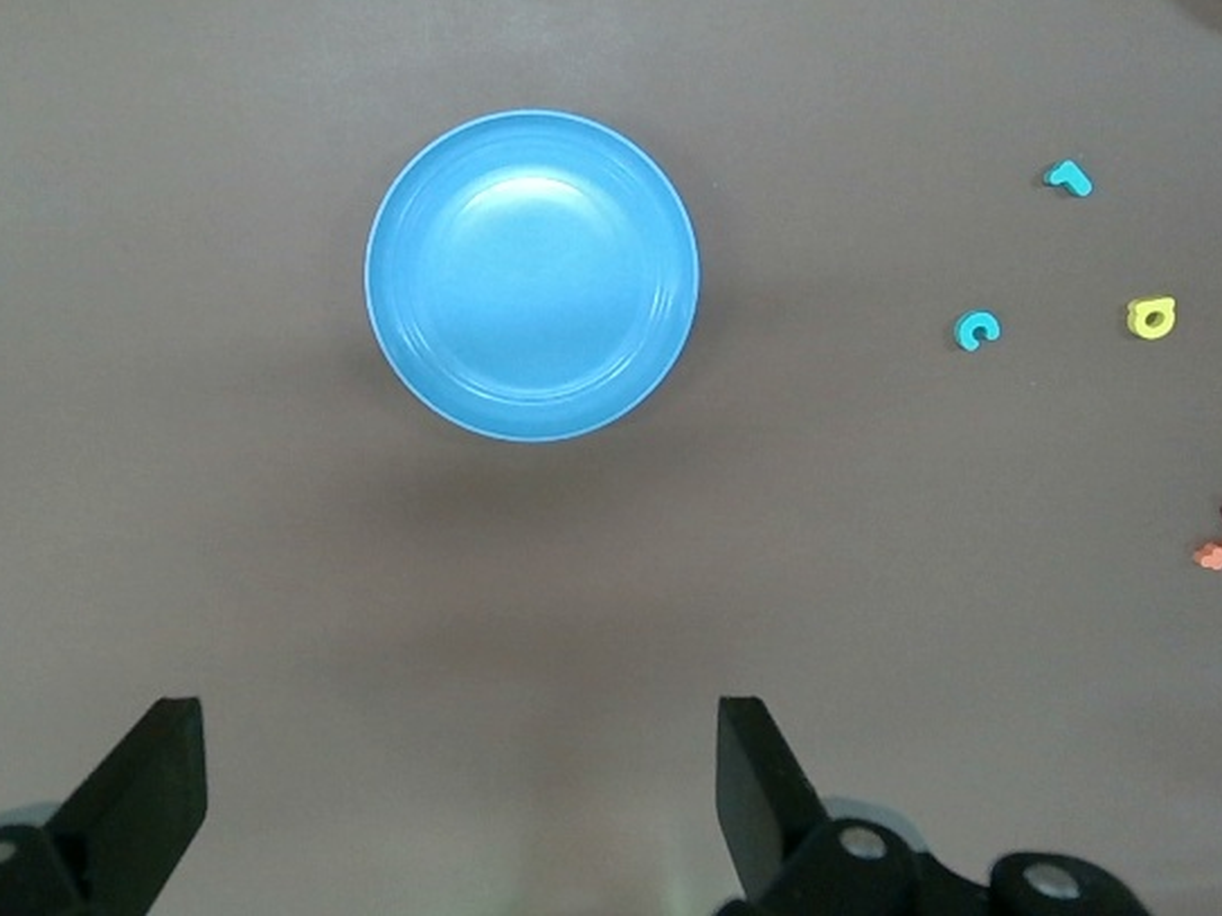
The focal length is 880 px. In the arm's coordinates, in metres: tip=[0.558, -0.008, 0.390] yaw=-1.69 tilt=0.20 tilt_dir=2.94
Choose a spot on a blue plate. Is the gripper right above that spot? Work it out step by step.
Blue plate: at (534, 268)
Going straight down, the gripper lands at: (510, 309)
Gap right in the image ≈ 0.015 m
Gap up in the image ≈ 0.025 m
Image right, in the arm's axes = (cos(yaw), sin(yaw)) = (cos(-1.69), sin(-1.69)) = (-0.119, -0.993)
Image up, in the arm's axes = (-sin(yaw), cos(yaw)) = (0.993, -0.119)
Move = gap right × image right + gap up × image up = 0.015 × (-0.119, -0.993) + 0.025 × (0.993, -0.119) = (0.023, -0.018) m
Target = tip + move = (0.558, -0.008) + (0.023, -0.018) = (0.581, -0.026) m
Length of the move = √(0.023² + (-0.018)²) = 0.029 m
Lined up (within 0.02 m)? 0.029 ≥ 0.02, so no
